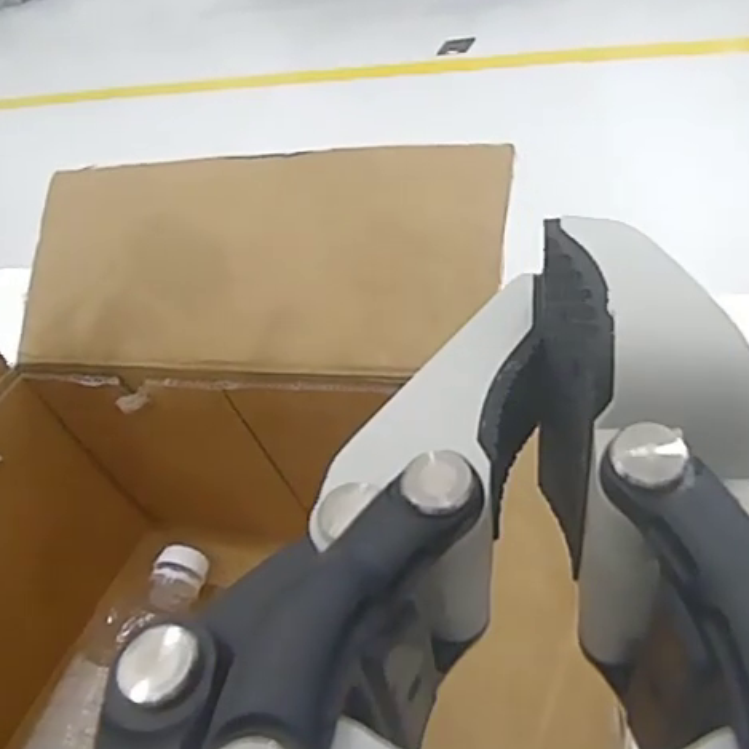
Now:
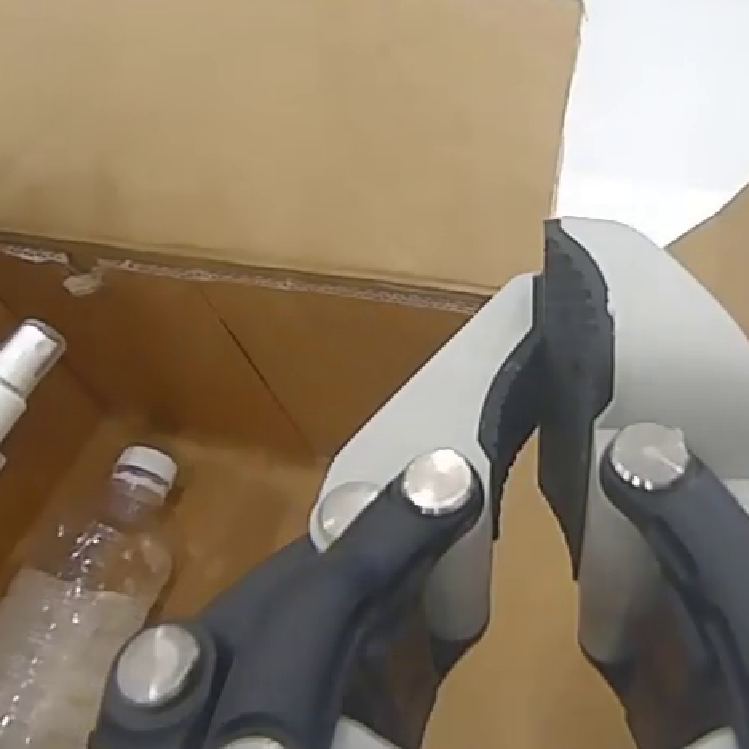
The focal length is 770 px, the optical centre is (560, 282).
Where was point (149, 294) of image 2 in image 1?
[186, 408]
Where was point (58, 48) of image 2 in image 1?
[114, 214]
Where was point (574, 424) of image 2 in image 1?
on the gripper
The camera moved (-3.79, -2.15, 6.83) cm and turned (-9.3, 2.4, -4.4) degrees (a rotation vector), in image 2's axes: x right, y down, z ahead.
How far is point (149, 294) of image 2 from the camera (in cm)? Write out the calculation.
In image 1: (186, 408)
Lens distortion: small
Without the rotation = (186, 408) rotated by (9.3, -2.4, 4.4) degrees = (145, 253)
Parallax in y = 253 - 294 = -41 px
Pixels from centre = 253 - 282 = -29 px
Depth = (focal length × move down - pixels from centre × move ahead) / parallax = (770 × (-2.15) - (-29) × 6.83) / (-41) = (-1655.5 - (-198.07)) / (-41) = -1457.43 / (-41) = 35.5 cm
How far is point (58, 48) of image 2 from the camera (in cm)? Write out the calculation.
In image 1: (114, 214)
Lens distortion: too large to triangulate
Depth by eye ≈ 34.5 cm
